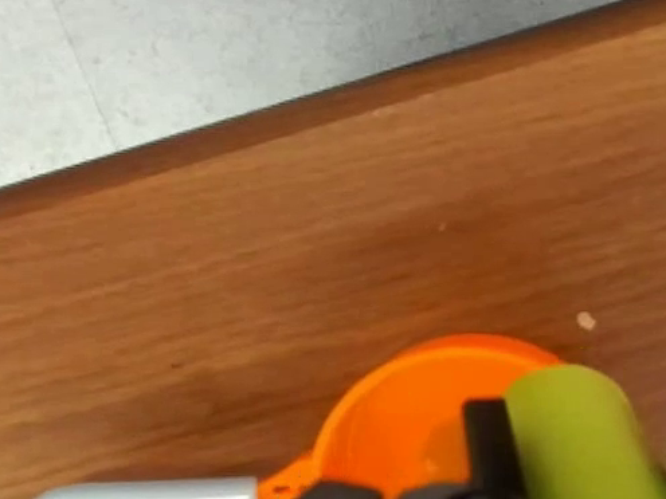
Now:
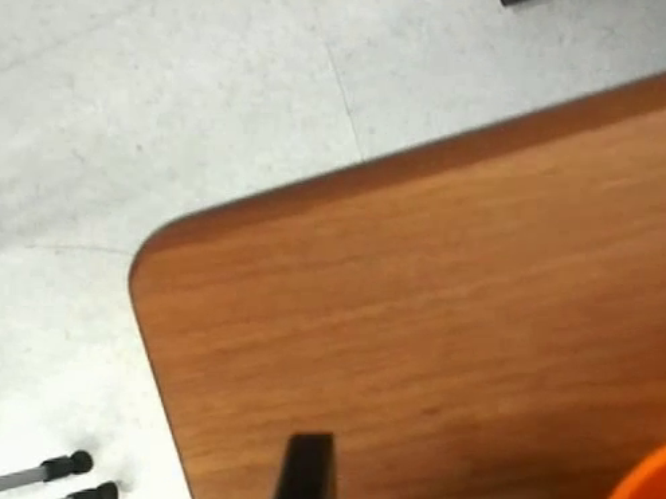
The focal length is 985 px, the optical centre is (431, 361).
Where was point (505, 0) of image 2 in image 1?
out of view
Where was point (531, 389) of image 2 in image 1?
[257, 341]
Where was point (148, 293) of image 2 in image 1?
out of view
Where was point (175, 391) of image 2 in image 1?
out of view
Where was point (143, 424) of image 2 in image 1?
out of view
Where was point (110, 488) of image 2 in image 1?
out of view
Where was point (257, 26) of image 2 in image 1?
out of view
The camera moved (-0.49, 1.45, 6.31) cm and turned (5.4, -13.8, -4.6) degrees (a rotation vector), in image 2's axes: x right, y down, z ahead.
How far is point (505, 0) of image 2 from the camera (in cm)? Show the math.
Same point in image 1: out of view, so can't triangulate
Estimated depth ≈ 92.4 cm
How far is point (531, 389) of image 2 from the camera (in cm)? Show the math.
Same point in image 1: (257, 341)
Lens distortion: small
Corrected for the turn = (257, 341) rotated by (-5.4, 13.8, 4.6) degrees = (494, 430)
Parallax in y = 430 − 389 = 41 px
Pixels from centre = 430 − 361 = 69 px
Depth = (focal length × move down − pixels from centre × move ahead) / parallax = (985 × 1.45 − 69 × 6.31) / 41 = (1428.25 − 435.39) / 41 = 992.86 / 41 = 24.2 cm
